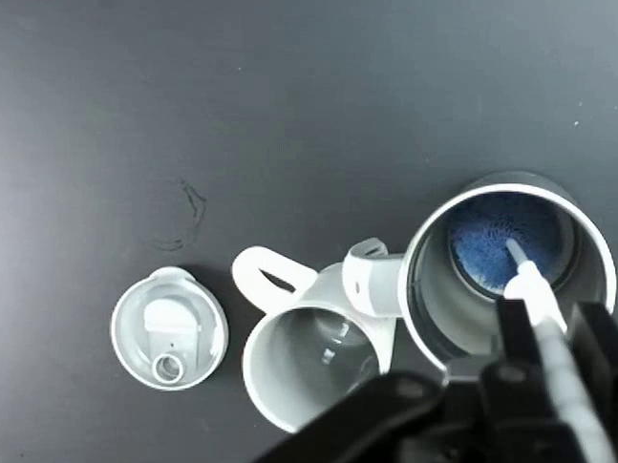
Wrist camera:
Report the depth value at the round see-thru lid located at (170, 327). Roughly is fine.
55 cm
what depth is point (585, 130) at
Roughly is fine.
46 cm
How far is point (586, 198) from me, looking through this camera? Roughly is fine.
47 cm
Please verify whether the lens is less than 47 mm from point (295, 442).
no
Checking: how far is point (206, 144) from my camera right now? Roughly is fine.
53 cm
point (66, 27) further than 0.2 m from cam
yes
